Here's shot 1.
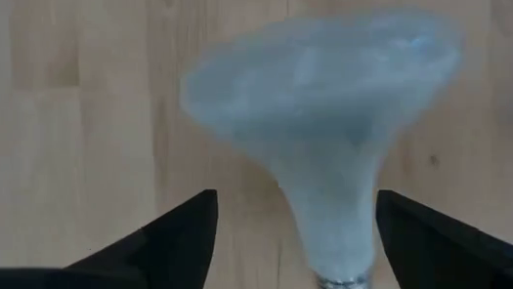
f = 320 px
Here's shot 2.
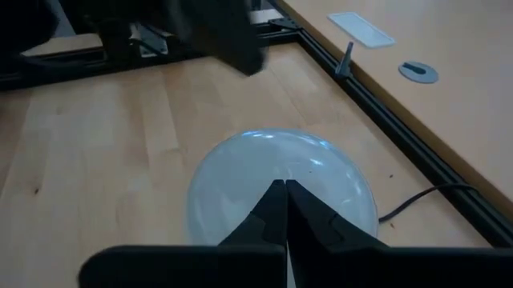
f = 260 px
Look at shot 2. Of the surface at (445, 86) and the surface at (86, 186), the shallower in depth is the surface at (86, 186).
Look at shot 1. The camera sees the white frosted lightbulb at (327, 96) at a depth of 15.2 centimeters.
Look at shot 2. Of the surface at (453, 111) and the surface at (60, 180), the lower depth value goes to the surface at (60, 180).
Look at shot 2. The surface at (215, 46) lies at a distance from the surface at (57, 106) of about 43.1 centimeters.
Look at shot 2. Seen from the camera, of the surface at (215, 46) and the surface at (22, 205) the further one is the surface at (22, 205).
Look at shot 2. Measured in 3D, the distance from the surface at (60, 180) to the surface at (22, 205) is 4.3 centimeters.
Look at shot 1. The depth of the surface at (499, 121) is 14.4 centimeters.
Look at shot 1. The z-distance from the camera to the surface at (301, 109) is 15.4 centimeters.
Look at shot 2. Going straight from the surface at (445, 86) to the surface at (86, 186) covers 58.6 centimeters.
